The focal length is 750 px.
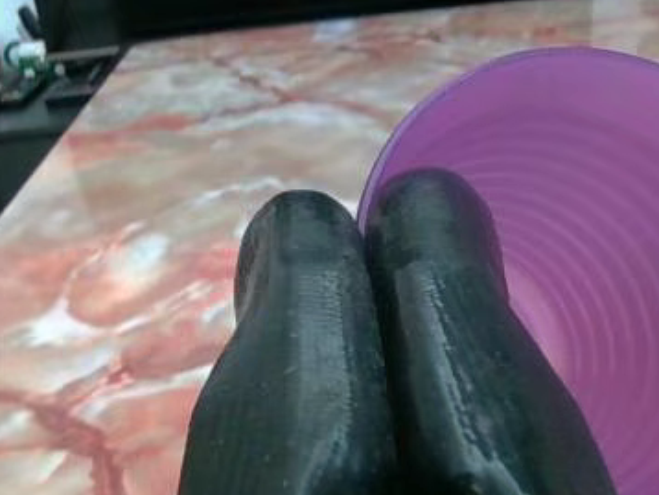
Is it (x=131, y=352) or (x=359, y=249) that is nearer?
(x=359, y=249)

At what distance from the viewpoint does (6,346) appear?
0.36 meters

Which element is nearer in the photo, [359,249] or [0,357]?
[359,249]

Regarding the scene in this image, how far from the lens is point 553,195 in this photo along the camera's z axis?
0.15 meters

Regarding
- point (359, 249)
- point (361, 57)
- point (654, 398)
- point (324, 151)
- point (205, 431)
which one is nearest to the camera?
point (205, 431)

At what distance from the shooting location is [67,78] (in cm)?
138.4

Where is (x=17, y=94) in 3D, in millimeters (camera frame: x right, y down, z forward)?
(-567, -277, 1309)

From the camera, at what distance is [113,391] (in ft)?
1.06

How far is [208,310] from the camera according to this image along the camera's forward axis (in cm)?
37.2

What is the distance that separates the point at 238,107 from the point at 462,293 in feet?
2.03

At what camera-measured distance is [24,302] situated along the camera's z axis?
395 mm

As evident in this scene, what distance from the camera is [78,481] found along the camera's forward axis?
0.910 ft

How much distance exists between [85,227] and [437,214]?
414mm

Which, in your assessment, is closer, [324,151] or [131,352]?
[131,352]

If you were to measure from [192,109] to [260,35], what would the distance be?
0.939 ft

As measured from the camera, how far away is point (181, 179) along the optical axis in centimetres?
52.9

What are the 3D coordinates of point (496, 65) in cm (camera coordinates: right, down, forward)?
(2.7, -3.0, 11.9)

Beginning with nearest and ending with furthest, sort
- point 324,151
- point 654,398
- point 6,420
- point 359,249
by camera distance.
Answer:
1. point 359,249
2. point 654,398
3. point 6,420
4. point 324,151

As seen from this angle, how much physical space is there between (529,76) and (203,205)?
38.1cm

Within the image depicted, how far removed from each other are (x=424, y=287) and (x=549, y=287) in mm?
89

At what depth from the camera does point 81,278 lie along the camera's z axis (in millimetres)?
413

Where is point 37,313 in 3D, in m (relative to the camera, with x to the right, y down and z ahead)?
(-0.152, 0.034, 0.384)
